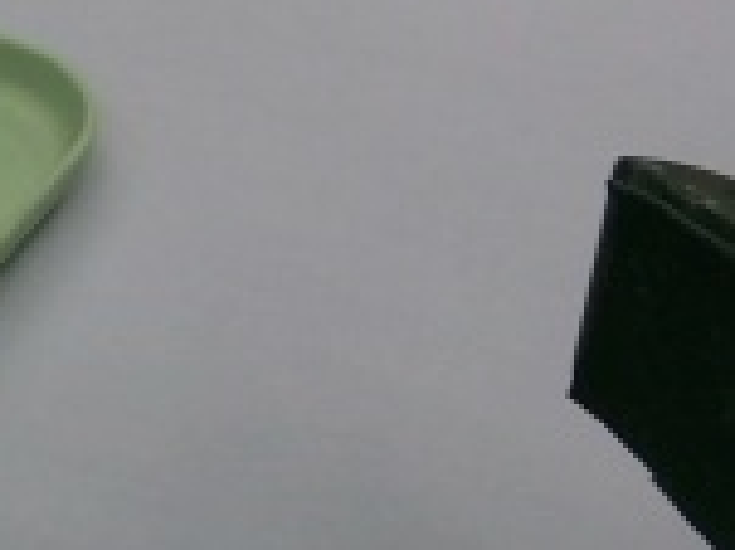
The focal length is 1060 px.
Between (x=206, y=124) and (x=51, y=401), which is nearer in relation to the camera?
(x=51, y=401)

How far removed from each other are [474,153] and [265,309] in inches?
3.12

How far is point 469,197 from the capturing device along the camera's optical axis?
10.11 inches

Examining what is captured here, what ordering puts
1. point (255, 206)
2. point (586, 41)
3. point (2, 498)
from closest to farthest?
1. point (2, 498)
2. point (255, 206)
3. point (586, 41)

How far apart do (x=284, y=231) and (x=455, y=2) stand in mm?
122

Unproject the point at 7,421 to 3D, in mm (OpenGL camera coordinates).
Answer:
(-64, -27, -182)

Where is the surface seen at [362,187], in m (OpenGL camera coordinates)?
(-0.002, 0.020, -0.252)

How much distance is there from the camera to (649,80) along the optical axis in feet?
1.020

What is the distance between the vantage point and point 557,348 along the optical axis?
22.6 centimetres

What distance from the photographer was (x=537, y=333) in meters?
0.228

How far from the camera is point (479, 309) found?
0.754 feet

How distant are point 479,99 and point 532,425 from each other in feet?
0.351

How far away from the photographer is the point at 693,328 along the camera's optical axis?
0.100 m

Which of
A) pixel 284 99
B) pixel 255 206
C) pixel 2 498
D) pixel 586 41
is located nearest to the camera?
pixel 2 498

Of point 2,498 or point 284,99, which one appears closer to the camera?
point 2,498

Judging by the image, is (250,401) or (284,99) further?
(284,99)

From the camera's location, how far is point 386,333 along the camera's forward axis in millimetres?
219

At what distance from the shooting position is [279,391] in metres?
0.202

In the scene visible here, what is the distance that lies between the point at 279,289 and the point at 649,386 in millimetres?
124

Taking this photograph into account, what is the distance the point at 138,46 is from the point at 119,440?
0.432 ft

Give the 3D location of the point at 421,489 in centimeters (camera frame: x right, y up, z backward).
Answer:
(0.8, -3.7, -19.3)

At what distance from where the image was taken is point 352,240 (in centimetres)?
23.7

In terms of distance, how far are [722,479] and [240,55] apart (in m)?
0.209
